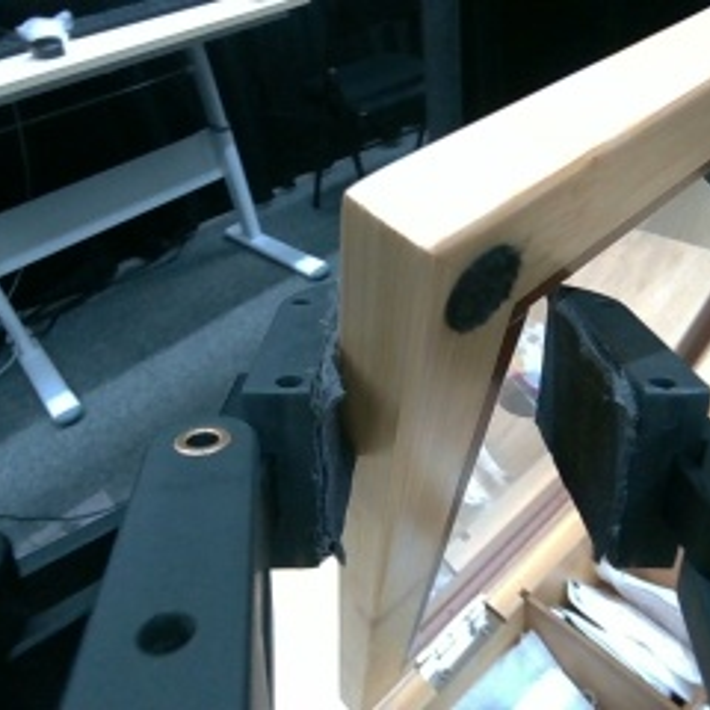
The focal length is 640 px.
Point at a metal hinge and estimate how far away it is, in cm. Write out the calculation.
Location: (439, 661)
Opposite edges: (423, 678), (490, 611)
Size in the image = √((490 - 423)² + (678 - 611)²) = 95 px
True size ≈ 3.7 cm
Depth = focal length × true size / size in the image = 640 × 3.7 / 95 = 24.9 cm
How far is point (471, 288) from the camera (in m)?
0.081
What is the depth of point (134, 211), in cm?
186.7
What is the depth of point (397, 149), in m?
2.534
